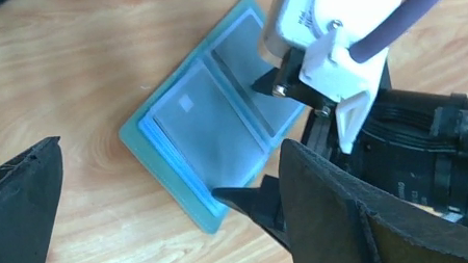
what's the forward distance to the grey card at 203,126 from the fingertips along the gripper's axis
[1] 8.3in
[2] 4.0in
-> [2] 4.0in
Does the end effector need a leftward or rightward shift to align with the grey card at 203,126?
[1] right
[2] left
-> [1] right
